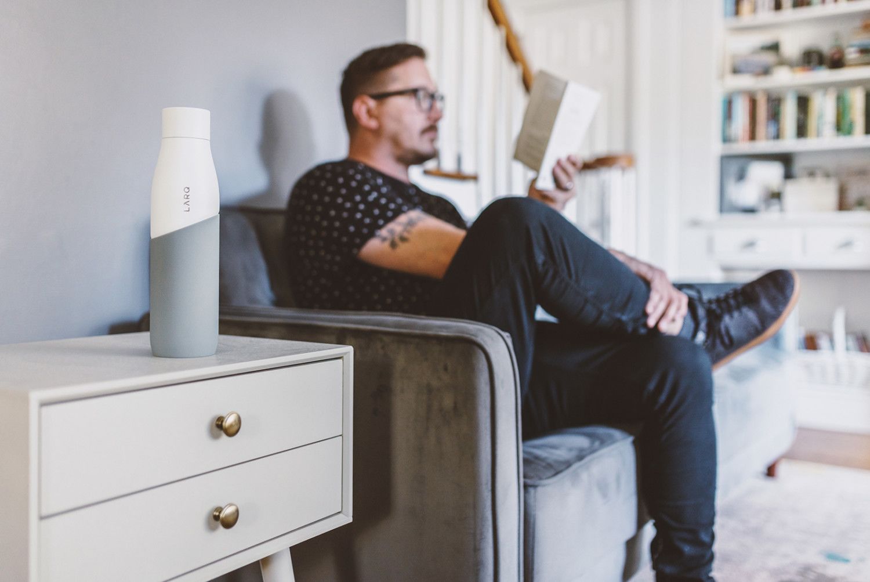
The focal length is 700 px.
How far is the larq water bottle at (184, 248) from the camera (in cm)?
73.7
